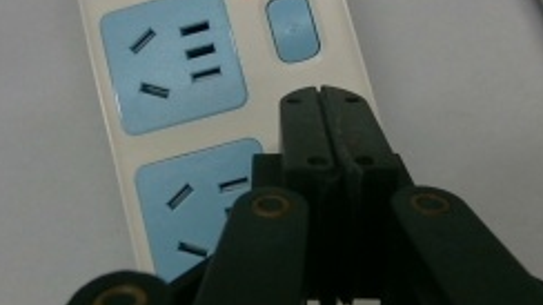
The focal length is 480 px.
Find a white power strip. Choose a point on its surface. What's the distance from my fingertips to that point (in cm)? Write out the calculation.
Where the fingertips would meet: pixel (321, 125), depth ≈ 11.4 cm
White power strip: pixel (216, 12), depth ≈ 13.0 cm
Forward = object depth - fingertip depth = 13.0 - 11.4 = 1.6 cm
Right of the fingertips ≈ -2.7 cm
Down from the fingertips ≈ -2.9 cm
Total distance = √(forward² + right² + down²) = √(1.6² + (-2.7)² + (-2.9)²) = 4.3 cm
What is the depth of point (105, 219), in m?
0.155
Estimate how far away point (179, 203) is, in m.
0.125
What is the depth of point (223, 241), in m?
0.063
